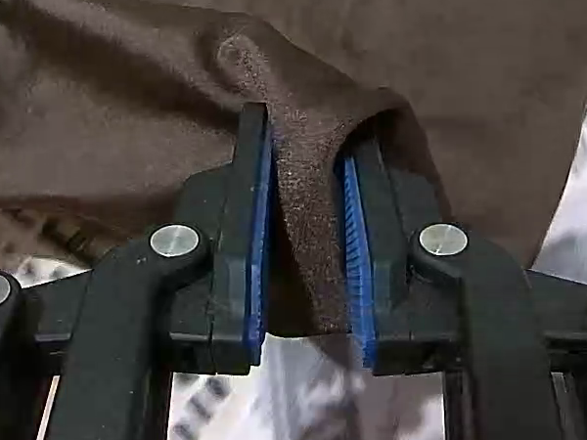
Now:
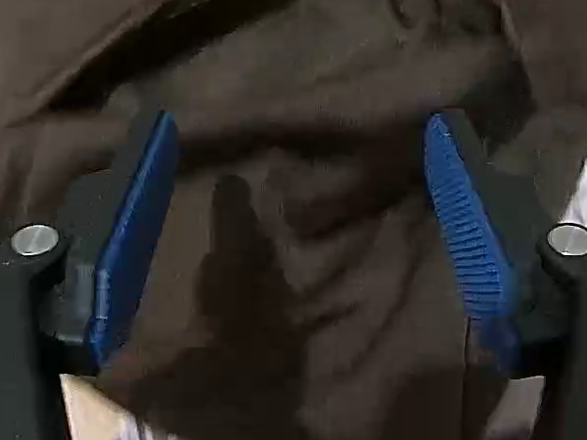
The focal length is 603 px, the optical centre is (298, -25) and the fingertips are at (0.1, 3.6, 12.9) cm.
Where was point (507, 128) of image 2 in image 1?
[548, 34]
